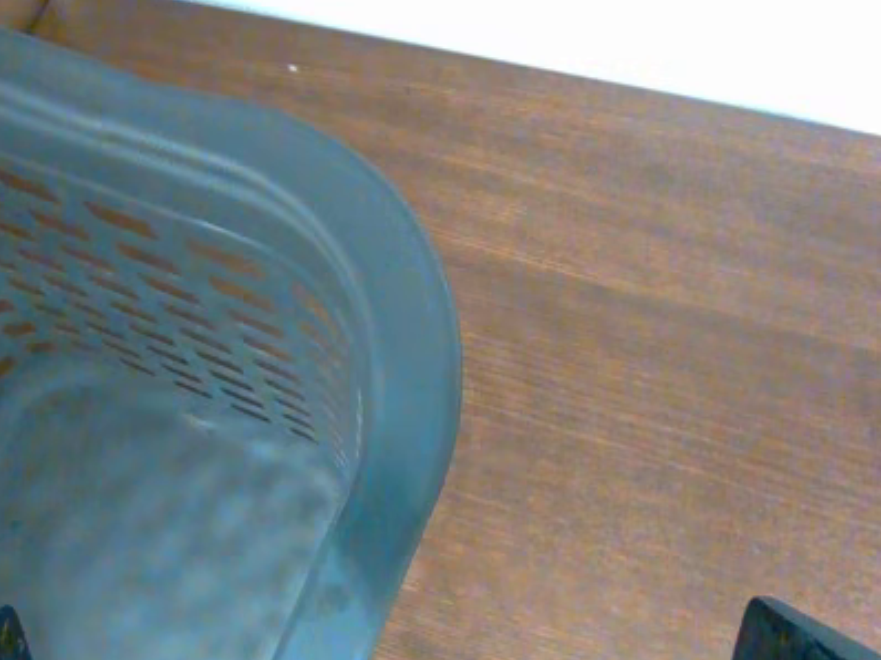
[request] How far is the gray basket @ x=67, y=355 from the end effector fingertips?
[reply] 15.2 inches
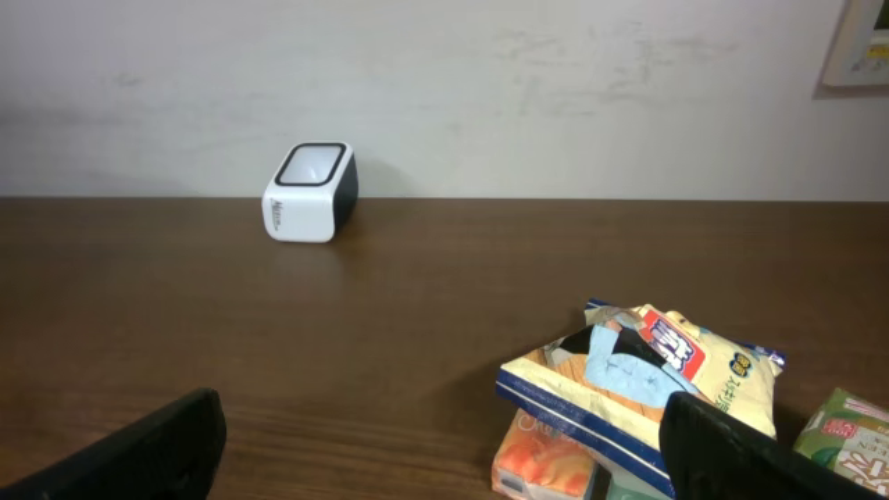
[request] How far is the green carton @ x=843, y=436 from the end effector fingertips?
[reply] 9.3 inches
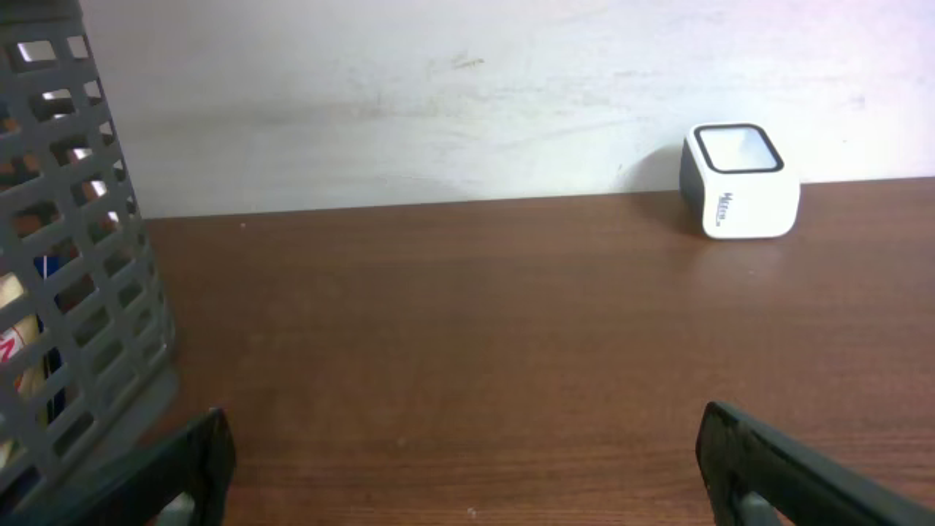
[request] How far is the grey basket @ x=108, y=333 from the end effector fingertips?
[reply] 11.0 inches
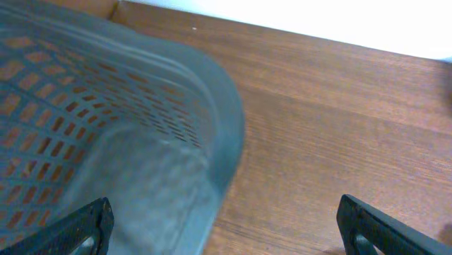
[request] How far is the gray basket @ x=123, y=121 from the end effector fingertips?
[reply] 14.8 inches
